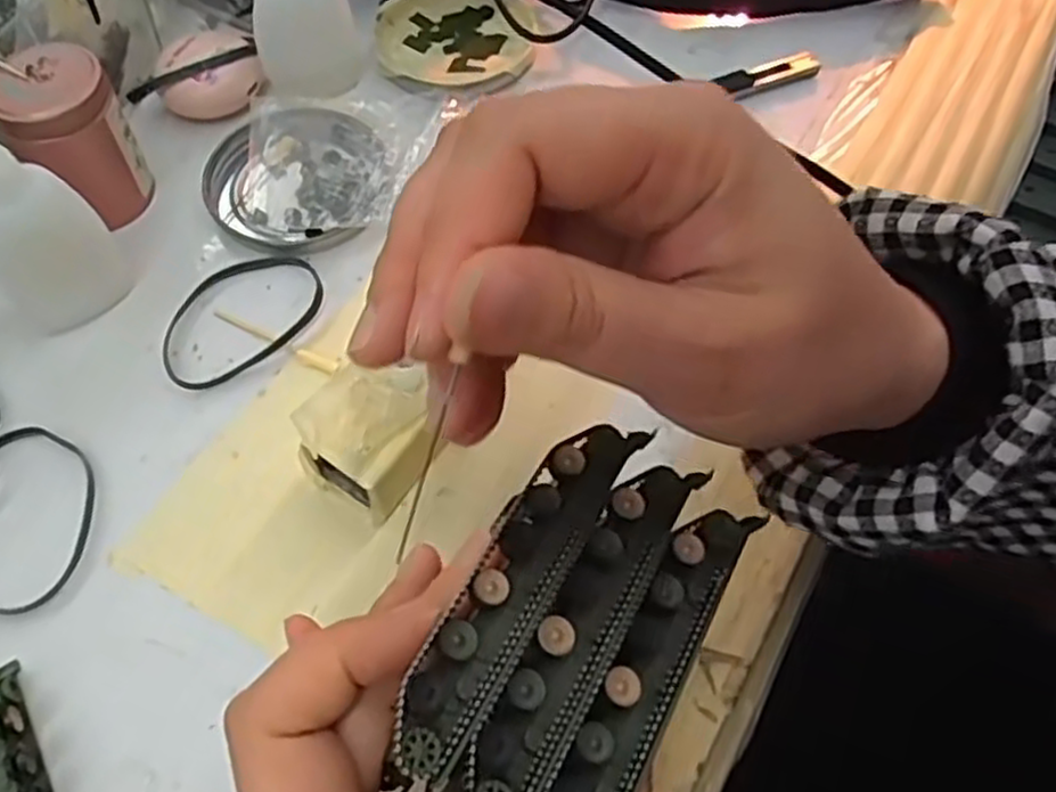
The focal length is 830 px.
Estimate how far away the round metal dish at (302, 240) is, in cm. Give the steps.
Endpoints: (221, 140), (337, 244)
Real size ≈ 6.8 cm
Apparent size = sqrt((337 - 221)^2 + (244 - 140)^2) = 156 px
Depth = focal length * real size / apparent size = 830 * 6.8 / 156 = 36.2 cm
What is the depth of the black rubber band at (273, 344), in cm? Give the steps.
Endpoints: (161, 361), (317, 272)
Real size ≈ 7.2 cm
Apparent size = sqrt((317 - 161)^2 + (361 - 272)^2) = 180 px
Depth = focal length * real size / apparent size = 830 * 7.2 / 180 = 33.2 cm
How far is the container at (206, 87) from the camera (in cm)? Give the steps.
Endpoints: (154, 72), (263, 72)
Real size ≈ 5.1 cm
Apparent size = 263 - 154 = 109 px
Depth = focal length * real size / apparent size = 830 * 5.1 / 109 = 38.8 cm
